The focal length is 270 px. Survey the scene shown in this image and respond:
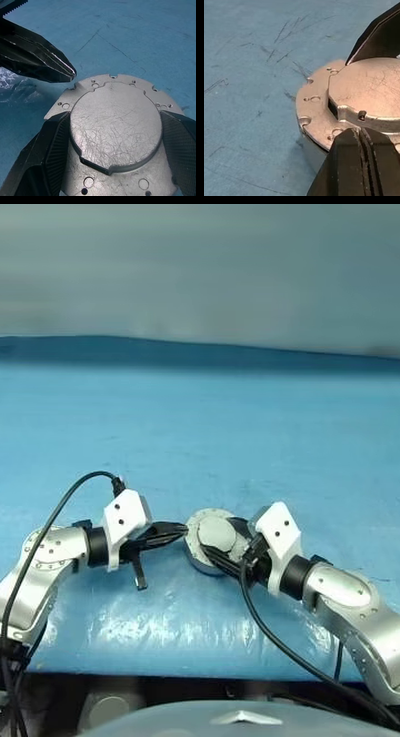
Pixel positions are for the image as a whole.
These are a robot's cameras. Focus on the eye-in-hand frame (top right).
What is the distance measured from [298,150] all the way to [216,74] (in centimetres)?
10.7

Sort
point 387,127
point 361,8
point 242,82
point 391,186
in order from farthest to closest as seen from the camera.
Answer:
point 361,8, point 242,82, point 387,127, point 391,186

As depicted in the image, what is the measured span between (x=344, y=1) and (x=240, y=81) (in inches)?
6.85

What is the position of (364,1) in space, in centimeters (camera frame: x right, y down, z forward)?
(7.3, -11.4, 32.0)

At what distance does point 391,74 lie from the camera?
14.2 centimetres

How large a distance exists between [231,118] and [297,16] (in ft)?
0.51

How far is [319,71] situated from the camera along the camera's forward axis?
0.538 ft

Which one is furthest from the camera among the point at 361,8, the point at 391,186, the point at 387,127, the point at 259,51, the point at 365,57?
the point at 361,8

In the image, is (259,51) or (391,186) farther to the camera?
(259,51)

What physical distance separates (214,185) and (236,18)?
0.20m

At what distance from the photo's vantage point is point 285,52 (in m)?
0.25

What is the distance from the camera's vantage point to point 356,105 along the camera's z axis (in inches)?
5.01

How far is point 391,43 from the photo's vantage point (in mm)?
160

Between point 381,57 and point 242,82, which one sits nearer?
point 381,57

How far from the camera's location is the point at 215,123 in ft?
0.62

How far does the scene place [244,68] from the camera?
23.5cm

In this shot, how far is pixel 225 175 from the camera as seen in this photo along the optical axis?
15.7cm

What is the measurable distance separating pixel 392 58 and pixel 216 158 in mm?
118

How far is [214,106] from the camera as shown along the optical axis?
0.20 m

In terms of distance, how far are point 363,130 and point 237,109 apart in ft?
0.40

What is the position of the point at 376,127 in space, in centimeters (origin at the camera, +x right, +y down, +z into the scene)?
(3.4, 1.4, 12.1)

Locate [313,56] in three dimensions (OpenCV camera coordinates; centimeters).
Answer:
(1.0, -3.6, 24.0)

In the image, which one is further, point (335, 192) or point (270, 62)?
point (270, 62)
